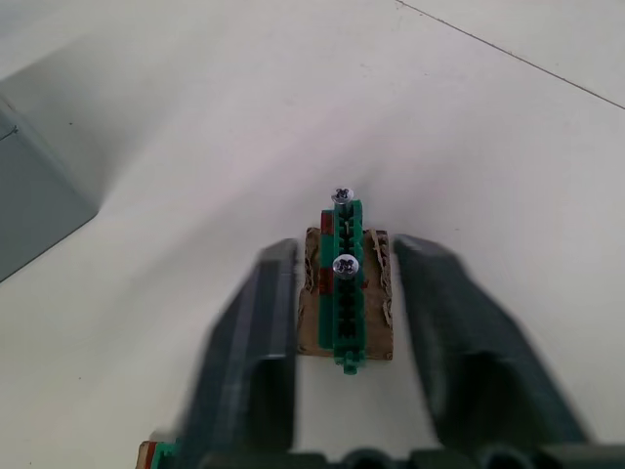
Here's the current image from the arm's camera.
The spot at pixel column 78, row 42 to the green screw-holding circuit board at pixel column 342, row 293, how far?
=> 187 mm
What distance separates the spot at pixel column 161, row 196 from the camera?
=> 140 mm
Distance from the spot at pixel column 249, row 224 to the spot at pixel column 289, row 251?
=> 40 mm
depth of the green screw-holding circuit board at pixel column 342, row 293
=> 103 mm
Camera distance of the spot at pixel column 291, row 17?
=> 191 mm
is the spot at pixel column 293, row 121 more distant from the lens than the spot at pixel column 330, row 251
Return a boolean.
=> true
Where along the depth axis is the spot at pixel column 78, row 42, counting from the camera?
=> 189 mm
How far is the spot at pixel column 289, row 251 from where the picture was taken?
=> 97 mm
